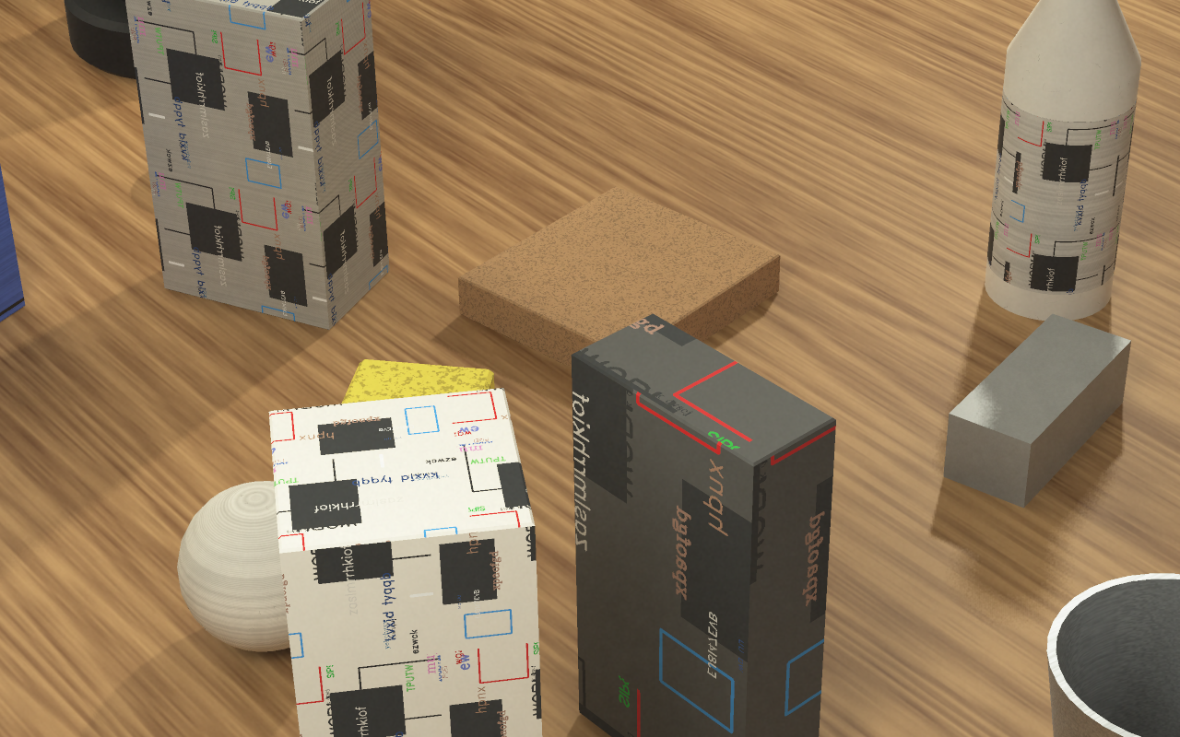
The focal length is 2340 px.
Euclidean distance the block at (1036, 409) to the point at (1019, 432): 1.9 centimetres
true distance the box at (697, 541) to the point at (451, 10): 69.2 centimetres
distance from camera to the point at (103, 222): 120.5 centimetres
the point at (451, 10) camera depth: 140.9 centimetres
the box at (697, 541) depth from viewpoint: 78.5 centimetres
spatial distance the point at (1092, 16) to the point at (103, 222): 50.9 centimetres
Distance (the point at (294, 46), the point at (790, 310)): 27.1 centimetres
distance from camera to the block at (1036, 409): 99.6 centimetres
